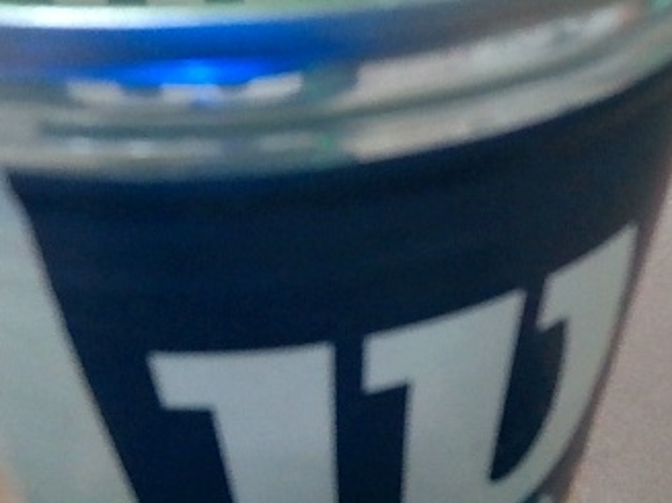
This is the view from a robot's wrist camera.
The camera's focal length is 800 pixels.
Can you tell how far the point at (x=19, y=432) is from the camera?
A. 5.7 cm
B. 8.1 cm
B
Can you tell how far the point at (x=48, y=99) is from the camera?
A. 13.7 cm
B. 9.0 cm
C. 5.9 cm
C
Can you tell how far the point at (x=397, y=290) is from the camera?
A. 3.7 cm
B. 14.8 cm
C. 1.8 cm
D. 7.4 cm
D
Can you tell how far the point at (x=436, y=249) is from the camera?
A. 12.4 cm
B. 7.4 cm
B
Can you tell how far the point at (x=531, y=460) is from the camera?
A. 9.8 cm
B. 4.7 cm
A
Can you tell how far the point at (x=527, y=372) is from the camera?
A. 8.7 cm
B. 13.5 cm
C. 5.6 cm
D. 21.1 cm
A
